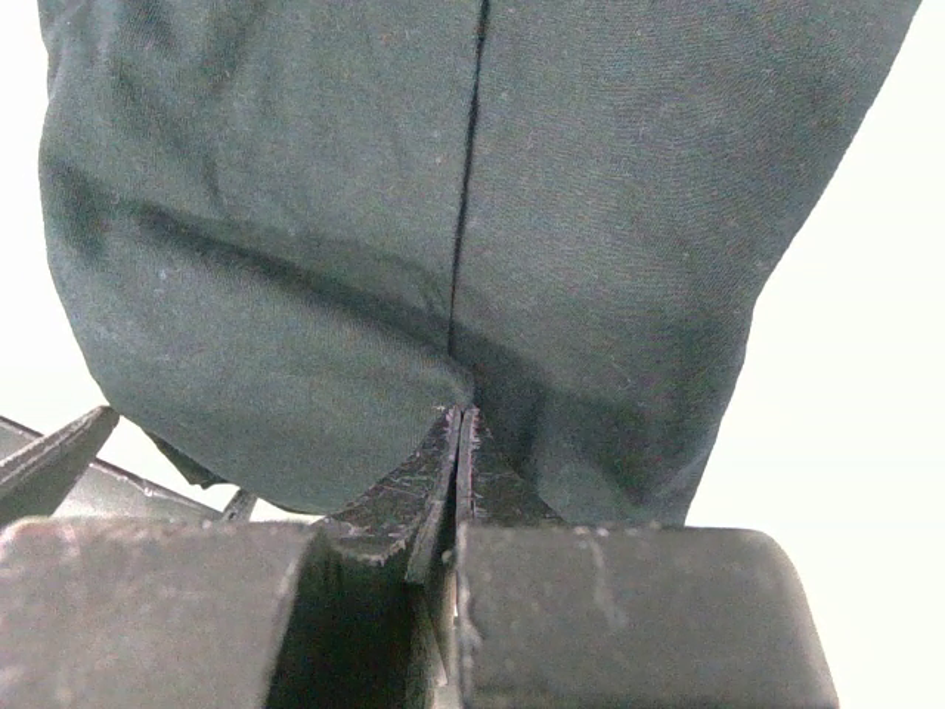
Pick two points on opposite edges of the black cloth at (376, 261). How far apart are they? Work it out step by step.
Actual size ≈ 18.5 cm
Edges: (49, 261), (777, 261)
Size in the image = 777 - 49 = 728 px
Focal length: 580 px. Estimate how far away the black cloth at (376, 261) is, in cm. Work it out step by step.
Depth = focal length * actual size / size in the image = 580 * 18.5 / 728 = 14.7 cm
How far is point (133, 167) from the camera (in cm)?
15.2
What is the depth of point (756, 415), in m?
0.15
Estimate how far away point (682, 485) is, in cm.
15.5
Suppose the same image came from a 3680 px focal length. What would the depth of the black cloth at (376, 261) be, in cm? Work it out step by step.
Depth = focal length * actual size / size in the image = 3680 * 18.5 / 728 = 93.5 cm
